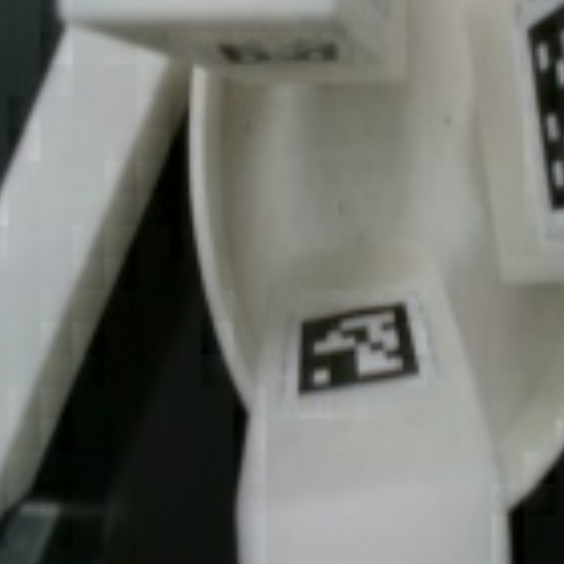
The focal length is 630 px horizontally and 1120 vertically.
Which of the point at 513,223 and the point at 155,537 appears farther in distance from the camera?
the point at 155,537

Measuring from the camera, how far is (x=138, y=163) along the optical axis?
5.94 inches

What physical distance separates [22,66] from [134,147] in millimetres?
50

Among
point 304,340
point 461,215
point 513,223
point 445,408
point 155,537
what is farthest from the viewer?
point 155,537

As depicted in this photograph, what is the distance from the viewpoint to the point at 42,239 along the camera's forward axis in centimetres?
14.9

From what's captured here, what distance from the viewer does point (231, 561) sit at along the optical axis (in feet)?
0.588

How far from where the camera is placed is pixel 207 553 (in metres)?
0.180

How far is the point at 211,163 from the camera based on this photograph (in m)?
0.151

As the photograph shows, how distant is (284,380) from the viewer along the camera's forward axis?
4.22 inches

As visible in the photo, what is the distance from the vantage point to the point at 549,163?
0.391 ft

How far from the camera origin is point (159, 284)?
6.97 inches

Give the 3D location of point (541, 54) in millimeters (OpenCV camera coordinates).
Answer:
(49, -24, 116)

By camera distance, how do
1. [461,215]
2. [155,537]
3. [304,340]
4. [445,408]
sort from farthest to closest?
[155,537] → [461,215] → [304,340] → [445,408]

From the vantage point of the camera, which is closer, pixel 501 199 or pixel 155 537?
pixel 501 199

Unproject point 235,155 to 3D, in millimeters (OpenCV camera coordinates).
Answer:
(-12, -18, 161)

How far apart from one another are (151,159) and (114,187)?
0.046 ft

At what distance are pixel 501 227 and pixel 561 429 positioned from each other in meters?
0.029

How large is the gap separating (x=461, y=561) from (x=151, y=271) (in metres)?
0.114

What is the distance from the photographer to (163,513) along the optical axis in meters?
0.180

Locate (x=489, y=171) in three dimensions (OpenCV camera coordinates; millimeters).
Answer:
(49, -15, 148)

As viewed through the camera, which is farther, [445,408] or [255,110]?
[255,110]

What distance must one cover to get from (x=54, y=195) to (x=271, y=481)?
0.083 m

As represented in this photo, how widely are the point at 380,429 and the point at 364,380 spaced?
0.012 meters
